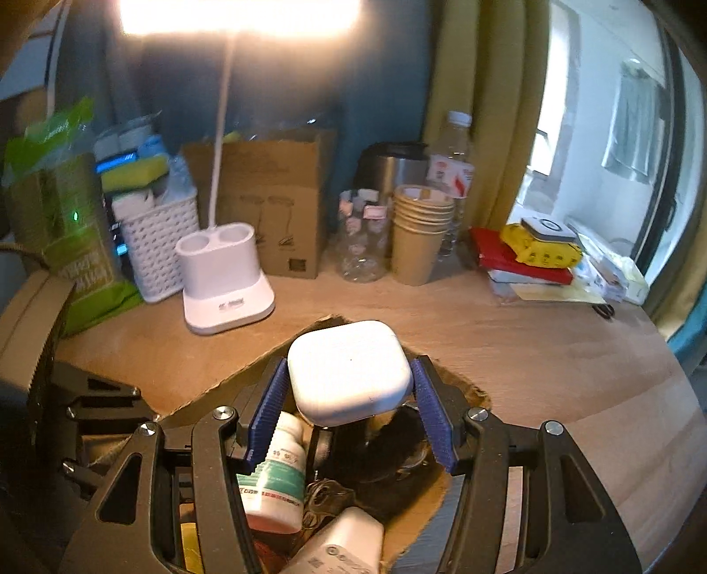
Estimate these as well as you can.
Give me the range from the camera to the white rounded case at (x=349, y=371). 107mm
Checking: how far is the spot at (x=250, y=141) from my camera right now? 226mm
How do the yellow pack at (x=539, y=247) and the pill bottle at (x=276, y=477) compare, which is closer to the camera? The pill bottle
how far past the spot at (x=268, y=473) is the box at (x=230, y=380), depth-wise 26mm
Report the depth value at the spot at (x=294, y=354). 113mm
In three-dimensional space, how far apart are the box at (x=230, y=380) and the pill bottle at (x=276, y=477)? 62mm
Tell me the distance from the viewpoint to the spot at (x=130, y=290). 271mm
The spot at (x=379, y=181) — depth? 339mm
